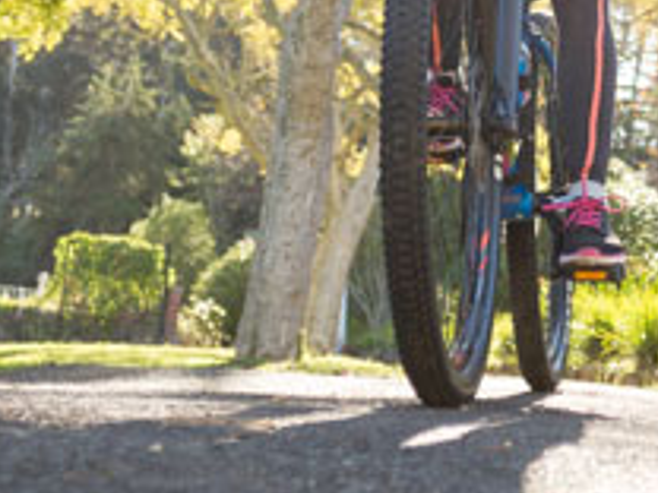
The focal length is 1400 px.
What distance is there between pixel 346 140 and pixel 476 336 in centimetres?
1396

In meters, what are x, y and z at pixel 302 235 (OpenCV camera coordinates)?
(-0.16, -0.08, 11.48)

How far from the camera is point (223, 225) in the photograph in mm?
33816

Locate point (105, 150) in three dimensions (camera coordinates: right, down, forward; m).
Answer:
(-5.41, -2.45, 38.67)

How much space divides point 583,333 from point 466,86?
8120 millimetres

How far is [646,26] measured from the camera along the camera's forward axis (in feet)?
53.6

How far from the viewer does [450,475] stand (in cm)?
180

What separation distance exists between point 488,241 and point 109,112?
3584 centimetres

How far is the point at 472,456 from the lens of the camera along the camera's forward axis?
2003mm

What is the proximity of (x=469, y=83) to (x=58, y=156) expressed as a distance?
36.9 m

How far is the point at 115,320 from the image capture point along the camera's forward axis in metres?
27.8

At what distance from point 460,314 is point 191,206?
27222 millimetres

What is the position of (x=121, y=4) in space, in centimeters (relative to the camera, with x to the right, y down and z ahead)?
(-228, -283, 1767)

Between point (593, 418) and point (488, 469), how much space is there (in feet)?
3.32

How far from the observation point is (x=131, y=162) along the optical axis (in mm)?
38707

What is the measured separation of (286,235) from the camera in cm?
1143

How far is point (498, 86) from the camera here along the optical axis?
3115mm

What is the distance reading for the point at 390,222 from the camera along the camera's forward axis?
270 centimetres
